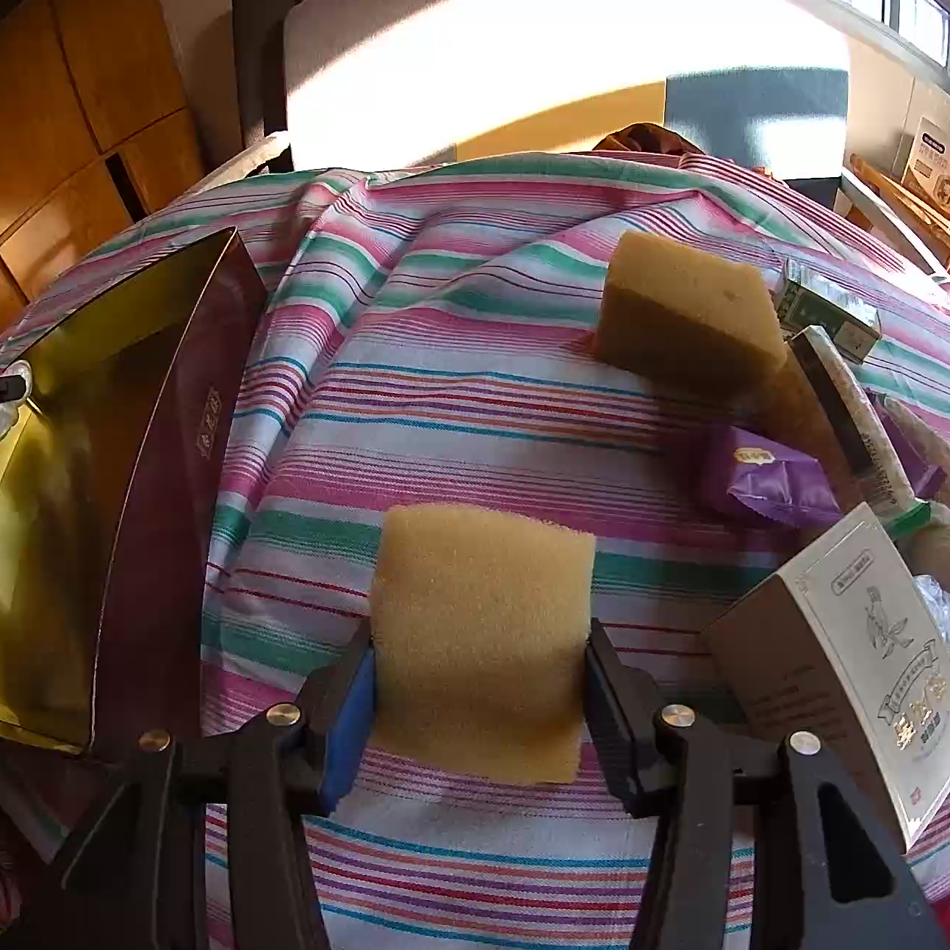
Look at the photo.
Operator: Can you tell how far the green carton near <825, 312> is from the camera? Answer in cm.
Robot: I'd estimate 18.8 cm.
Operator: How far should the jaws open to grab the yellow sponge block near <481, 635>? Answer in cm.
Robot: Something like 5.0 cm.
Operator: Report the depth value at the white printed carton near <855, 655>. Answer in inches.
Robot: That's 3.1 in.
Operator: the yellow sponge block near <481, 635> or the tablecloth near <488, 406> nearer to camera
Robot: The yellow sponge block is in front.
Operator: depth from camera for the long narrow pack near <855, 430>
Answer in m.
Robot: About 0.126 m from the camera.
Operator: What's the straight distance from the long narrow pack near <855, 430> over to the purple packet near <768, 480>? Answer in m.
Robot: Roughly 0.058 m in a straight line.
